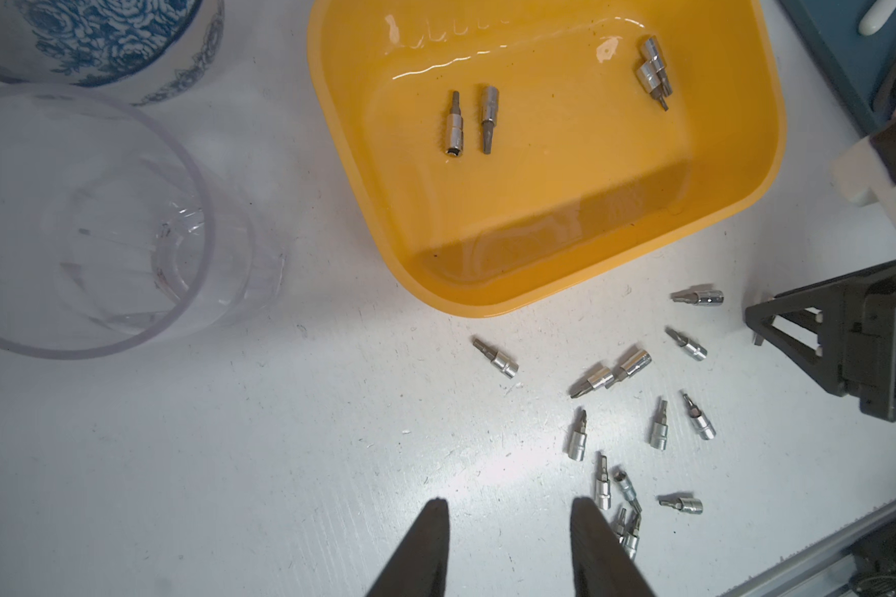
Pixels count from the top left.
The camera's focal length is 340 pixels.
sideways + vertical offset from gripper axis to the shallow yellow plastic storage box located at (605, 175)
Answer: Right by 9.2cm / up by 5.3cm.
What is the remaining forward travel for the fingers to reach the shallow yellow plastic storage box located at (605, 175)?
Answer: 20.3cm.
